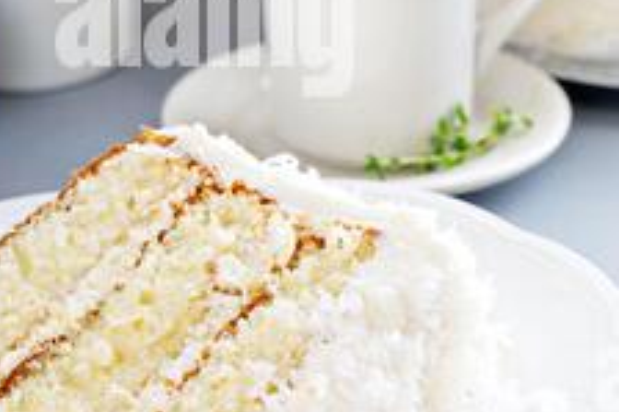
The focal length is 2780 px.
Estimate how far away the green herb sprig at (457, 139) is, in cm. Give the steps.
Edge pixels: (363, 170), (531, 123)
True size ~ 6.1 cm
Apparent size = sqrt((531 - 363)**2 + (170 - 123)**2) = 174 px
Distance from the camera = focal length * true size / apparent size = 2780 * 6.1 / 174 = 97.5 cm
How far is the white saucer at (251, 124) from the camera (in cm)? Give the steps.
Edge pixels: (159, 114), (571, 127)
True size ~ 15.1 cm
Apparent size = sqrt((571 - 159)**2 + (127 - 114)**2) = 412 px
Distance from the camera = focal length * true size / apparent size = 2780 * 15.1 / 412 = 101.9 cm
